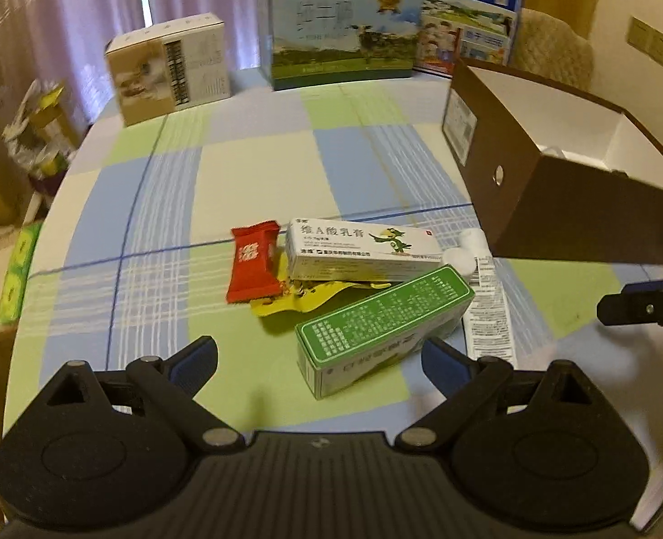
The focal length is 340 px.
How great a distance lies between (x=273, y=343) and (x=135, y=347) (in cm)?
11.3

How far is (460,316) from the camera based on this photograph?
0.739 ft

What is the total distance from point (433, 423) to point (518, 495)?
28 mm

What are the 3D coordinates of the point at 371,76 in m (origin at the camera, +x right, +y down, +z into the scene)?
(0.075, -0.350, 0.541)

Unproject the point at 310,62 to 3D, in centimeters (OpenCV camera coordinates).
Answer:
(-3.3, -33.8, 48.1)

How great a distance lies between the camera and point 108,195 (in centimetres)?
33.4

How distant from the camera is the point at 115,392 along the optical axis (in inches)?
3.17

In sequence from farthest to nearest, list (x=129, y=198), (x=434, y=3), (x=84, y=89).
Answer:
(x=84, y=89) → (x=434, y=3) → (x=129, y=198)

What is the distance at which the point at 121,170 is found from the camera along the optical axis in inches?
14.27

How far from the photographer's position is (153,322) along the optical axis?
9.60 inches

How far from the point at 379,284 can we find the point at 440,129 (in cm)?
30.6

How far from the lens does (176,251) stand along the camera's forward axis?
290 millimetres

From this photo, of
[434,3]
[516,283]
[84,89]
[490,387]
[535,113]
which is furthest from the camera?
[84,89]

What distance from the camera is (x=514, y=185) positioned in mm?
253

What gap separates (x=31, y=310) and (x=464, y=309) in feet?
1.266

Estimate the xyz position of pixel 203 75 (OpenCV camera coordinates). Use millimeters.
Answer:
(-195, -297, 432)

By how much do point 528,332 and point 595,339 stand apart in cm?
8.4

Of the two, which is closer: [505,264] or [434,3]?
[505,264]

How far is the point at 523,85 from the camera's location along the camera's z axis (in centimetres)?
37.2

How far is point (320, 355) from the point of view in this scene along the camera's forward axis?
0.178 m

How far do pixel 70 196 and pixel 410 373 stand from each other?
436mm

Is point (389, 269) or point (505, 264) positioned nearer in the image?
point (389, 269)

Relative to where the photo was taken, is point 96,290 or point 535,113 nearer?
point 96,290
